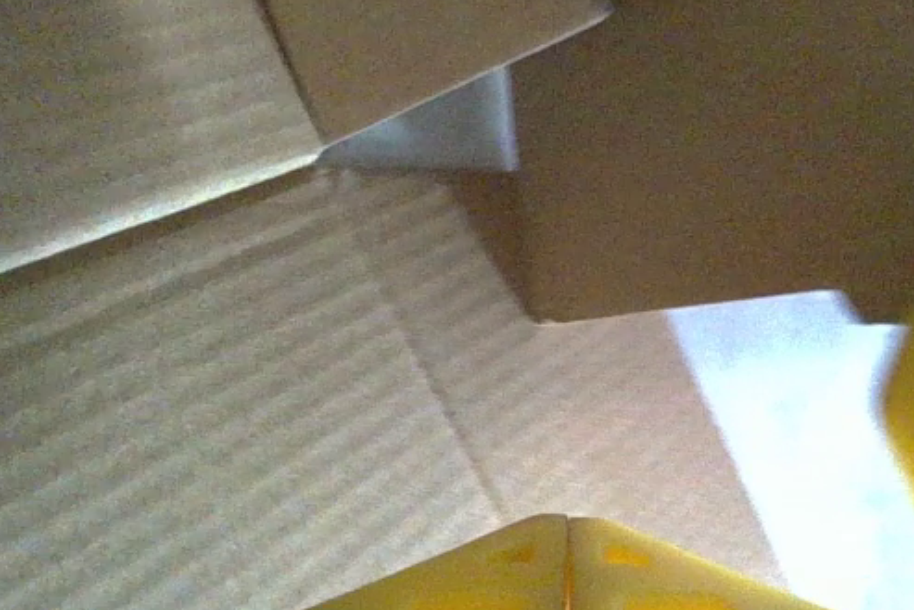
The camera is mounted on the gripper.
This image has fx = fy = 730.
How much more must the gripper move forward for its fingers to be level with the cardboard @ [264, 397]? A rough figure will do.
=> 11 millimetres
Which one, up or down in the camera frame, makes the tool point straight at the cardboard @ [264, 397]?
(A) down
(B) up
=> B
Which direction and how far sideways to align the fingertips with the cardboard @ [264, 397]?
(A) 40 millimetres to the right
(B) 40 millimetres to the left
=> B
